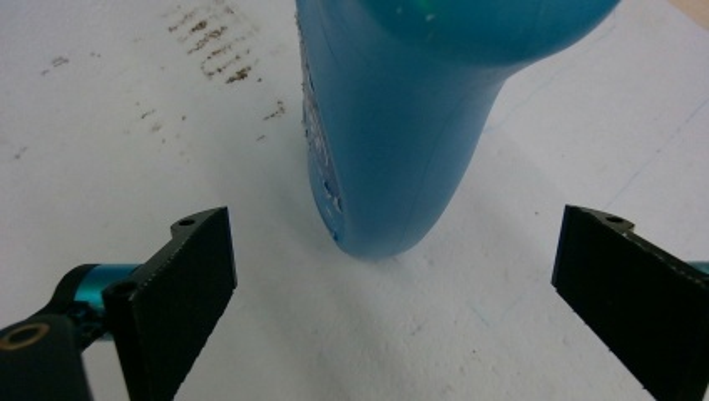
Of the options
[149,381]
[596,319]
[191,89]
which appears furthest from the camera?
[191,89]

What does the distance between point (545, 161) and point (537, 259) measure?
0.057 m

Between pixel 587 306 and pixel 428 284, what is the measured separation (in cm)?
9.1

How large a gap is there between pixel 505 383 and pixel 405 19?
16.8cm

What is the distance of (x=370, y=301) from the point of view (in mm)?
171

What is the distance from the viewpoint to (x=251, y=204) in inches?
7.28

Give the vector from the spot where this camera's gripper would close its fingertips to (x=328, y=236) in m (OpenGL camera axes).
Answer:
(-0.021, -0.012, -0.068)

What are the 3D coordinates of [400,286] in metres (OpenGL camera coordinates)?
(0.022, -0.041, -0.174)

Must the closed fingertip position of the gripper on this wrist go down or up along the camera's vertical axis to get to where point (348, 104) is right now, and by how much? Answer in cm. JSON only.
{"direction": "up", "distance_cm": 2.6}

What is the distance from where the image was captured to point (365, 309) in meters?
0.169

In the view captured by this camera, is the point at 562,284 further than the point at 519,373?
No

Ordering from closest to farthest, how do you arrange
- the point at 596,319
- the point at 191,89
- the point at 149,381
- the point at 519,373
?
the point at 149,381 → the point at 596,319 → the point at 519,373 → the point at 191,89

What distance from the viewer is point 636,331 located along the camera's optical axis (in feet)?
0.244

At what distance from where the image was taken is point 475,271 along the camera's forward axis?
0.584ft

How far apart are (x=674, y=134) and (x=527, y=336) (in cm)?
15.3

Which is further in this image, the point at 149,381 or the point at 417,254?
the point at 417,254

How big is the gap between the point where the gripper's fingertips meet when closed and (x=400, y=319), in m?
0.076

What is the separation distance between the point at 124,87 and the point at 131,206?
7.3 cm

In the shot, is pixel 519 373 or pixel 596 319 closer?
pixel 596 319

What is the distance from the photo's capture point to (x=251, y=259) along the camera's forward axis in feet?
0.574

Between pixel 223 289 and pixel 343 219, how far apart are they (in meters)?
0.049

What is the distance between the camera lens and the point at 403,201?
0.340 feet

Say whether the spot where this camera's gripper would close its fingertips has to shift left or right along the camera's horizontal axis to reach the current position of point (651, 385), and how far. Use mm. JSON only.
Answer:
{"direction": "right", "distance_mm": 49}

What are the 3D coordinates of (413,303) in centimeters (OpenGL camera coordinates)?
(2.8, -4.9, -17.1)

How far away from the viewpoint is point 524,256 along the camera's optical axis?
182 millimetres

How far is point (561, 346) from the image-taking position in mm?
167

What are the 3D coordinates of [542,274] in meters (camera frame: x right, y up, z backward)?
(0.093, -0.037, -0.179)
